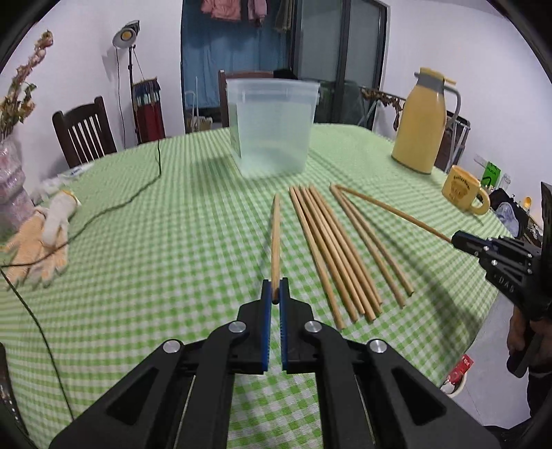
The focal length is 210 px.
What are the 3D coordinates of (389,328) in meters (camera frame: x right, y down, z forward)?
(0.115, 0.095, 0.173)

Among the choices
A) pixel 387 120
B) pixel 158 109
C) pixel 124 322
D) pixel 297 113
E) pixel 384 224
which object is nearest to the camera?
pixel 124 322

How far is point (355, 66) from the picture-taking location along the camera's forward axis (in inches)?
72.56

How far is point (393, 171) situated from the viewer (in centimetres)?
46.2

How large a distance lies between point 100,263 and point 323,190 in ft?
1.202

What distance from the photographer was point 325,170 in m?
0.420

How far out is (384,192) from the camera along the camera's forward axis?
370 millimetres

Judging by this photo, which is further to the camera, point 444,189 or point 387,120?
point 387,120

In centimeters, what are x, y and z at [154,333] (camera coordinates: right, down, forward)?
(-11.2, 9.4, 15.9)

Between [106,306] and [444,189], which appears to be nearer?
[106,306]

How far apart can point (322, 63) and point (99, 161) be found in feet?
7.838

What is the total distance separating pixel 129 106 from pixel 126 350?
1836mm

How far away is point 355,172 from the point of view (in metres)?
0.426

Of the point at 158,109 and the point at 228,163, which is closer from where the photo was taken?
the point at 228,163

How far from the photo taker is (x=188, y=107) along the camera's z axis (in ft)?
8.218

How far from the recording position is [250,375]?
0.142m

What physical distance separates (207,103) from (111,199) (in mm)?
3015

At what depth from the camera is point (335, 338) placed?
0.065m

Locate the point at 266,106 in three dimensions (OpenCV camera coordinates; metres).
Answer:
(-0.012, -0.201, 0.297)

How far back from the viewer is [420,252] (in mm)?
250

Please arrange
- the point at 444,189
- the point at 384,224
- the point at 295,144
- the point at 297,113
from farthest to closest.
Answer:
the point at 444,189 > the point at 295,144 > the point at 297,113 > the point at 384,224

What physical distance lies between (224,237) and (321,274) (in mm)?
125

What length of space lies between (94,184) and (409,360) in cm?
65.0
